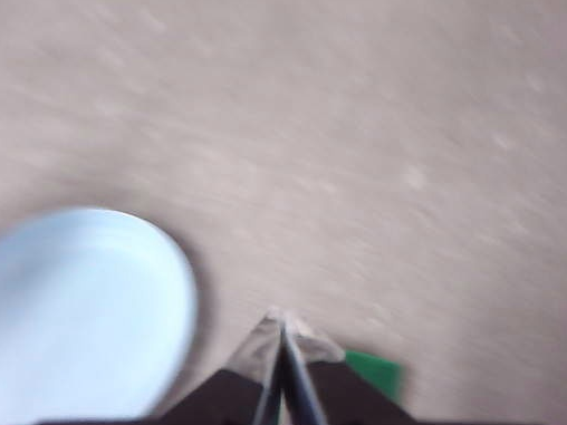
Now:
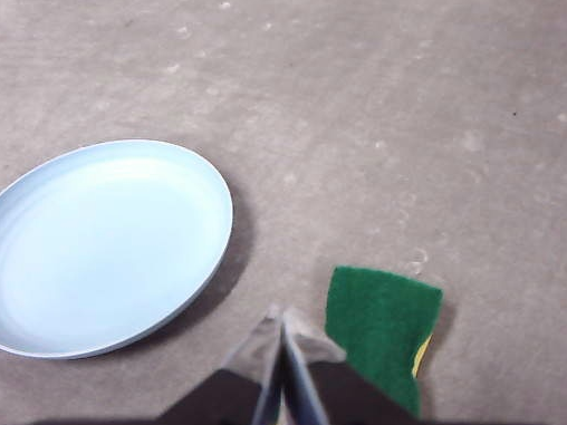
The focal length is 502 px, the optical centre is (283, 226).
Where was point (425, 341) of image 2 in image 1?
hidden
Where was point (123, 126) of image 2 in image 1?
[64, 184]
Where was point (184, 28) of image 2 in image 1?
[117, 56]
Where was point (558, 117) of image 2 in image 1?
[498, 143]
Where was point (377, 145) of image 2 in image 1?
[327, 188]
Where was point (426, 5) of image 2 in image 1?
[364, 14]
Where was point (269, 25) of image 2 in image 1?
[207, 47]
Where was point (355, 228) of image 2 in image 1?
[314, 286]
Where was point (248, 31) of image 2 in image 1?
[183, 57]
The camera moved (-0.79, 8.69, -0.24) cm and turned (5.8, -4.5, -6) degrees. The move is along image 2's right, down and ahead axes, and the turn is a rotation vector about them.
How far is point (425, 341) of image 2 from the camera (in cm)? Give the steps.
Same point in image 1: hidden, so can't triangulate
Depth ≈ 29.1 cm
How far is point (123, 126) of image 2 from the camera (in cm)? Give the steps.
Same point in image 1: (64, 184)
Lens distortion: small
Without the rotation = (64, 184) rotated by (-5.8, 4.5, 6) degrees = (113, 216)
Shift in y = 216 - 126 = 90 px
Pixels from centre = 216 - 226 = -10 px
Depth = (focal length * move down - pixels from centre * move ahead) / shift = (502 * 8.69 - (-10) * (-0.24)) / 90 = (4362.38 - 2.4) / 90 = 4359.98 / 90 = 48.4 cm
